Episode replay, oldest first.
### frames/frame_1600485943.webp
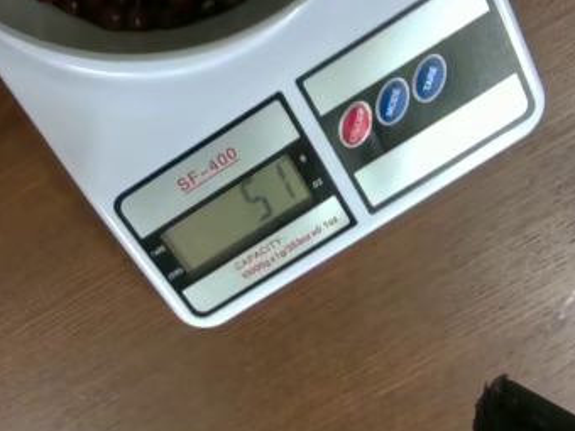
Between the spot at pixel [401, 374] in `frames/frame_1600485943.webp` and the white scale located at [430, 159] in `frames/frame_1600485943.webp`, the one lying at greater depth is the spot at pixel [401, 374] in `frames/frame_1600485943.webp`.
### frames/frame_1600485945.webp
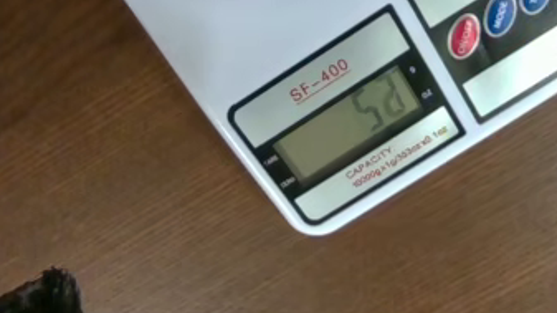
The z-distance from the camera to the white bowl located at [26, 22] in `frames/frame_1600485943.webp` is 12 centimetres.
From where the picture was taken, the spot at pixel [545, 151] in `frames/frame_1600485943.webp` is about 22 centimetres away.
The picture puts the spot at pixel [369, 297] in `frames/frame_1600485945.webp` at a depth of 23 centimetres.
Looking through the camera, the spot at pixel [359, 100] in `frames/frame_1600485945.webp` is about 19 centimetres away.
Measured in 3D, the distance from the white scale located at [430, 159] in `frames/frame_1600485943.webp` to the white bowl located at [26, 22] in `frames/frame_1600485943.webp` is 14 centimetres.
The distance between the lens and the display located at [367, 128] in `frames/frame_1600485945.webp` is 19 centimetres.
